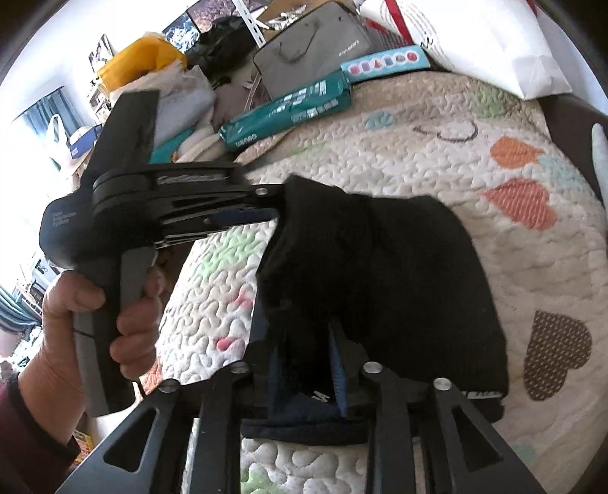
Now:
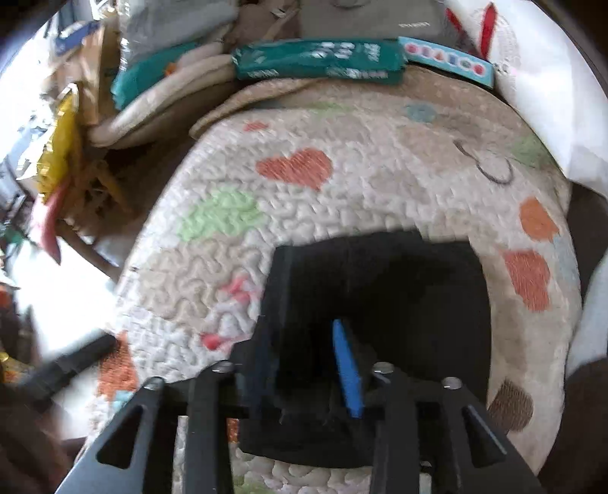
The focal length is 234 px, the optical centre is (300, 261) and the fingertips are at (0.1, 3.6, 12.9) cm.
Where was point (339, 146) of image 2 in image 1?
[313, 174]
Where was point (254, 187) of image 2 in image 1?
[252, 226]
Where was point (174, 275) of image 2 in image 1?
[196, 303]
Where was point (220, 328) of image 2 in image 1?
[229, 331]
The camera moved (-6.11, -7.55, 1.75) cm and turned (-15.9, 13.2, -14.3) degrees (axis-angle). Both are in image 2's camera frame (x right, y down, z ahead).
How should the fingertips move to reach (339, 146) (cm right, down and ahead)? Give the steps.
Same point in image 1: (313, 174)
Lens distortion: too large to triangulate
Depth by eye ~ 28.7 cm
Right of the camera ~ 5.3 cm
Down from the camera ~ -15.7 cm
From the fingertips = (right, down, depth) - fingertips = (5.3, -15.7, 28.7) - (0.1, 3.6, 12.9) = (5.2, -19.3, 15.8) cm
Between the fingers? no
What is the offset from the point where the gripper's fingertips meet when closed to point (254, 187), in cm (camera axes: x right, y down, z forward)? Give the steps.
Same point in image 1: (252, 226)
Lens distortion: small
Without the rotation = (252, 226) rotated by (15.9, -13.2, 14.3) degrees = (206, 129)
Parallax in y = 129 - 187 = -58 px
Pixels from centre = 129 - 261 = -132 px
Depth = (focal length * move down - pixels from centre * move ahead) / parallax = (234 * (-7.55) - (-132) * 1.75) / (-58) = (-1766.7 - (-231)) / (-58) = -1535.7 / (-58) = 26.5 cm
Right of the camera ~ -5.5 cm
Down from the camera ~ -8.8 cm
From the fingertips = (right, down, depth) - fingertips = (-5.5, -8.8, 26.5) - (0.1, 3.6, 12.9) = (-5.6, -12.4, 13.6) cm
Between the fingers? no
